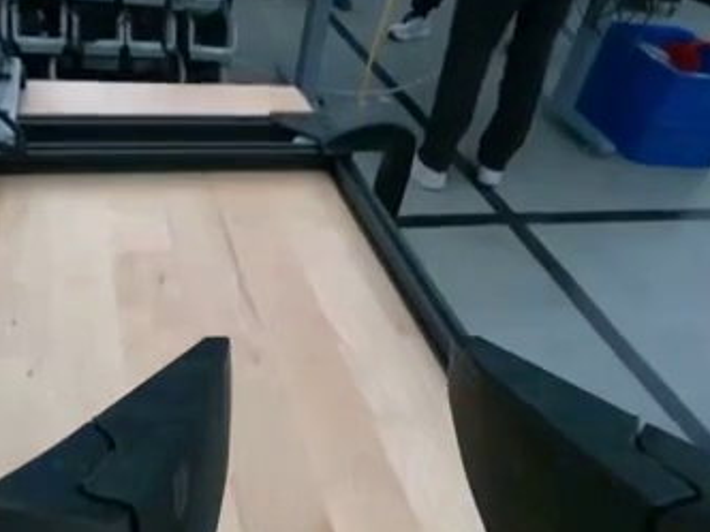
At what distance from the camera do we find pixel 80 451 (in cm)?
6.5

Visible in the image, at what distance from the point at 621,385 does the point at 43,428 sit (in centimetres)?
165.9

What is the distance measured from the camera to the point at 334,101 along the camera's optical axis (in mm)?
2740

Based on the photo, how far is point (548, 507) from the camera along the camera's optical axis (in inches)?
3.11

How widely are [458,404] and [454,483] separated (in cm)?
31.9

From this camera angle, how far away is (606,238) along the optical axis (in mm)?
2371

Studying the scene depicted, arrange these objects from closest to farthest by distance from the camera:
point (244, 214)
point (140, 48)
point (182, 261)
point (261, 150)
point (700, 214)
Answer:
point (182, 261) < point (244, 214) < point (261, 150) < point (140, 48) < point (700, 214)

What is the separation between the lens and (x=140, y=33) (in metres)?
2.076

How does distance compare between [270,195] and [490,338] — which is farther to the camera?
[490,338]

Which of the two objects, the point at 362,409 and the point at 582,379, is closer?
the point at 362,409

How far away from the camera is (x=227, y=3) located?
2.152m

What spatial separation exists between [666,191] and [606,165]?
0.235 meters

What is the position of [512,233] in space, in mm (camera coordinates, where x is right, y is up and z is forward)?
(488, 104, 2264)

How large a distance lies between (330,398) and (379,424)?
3.4 cm

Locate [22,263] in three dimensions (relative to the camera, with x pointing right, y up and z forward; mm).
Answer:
(-236, 1, 465)

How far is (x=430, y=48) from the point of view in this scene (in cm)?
345.1

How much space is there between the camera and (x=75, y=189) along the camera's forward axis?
549 mm

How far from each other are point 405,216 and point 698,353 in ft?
2.910

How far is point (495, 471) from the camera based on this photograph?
0.092 metres

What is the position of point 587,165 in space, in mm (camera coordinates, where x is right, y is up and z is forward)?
(884, 392, 2780)

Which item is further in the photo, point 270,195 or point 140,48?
point 140,48

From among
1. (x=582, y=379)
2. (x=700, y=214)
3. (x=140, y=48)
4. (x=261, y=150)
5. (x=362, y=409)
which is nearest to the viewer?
(x=362, y=409)

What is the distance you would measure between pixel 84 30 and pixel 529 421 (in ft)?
7.281
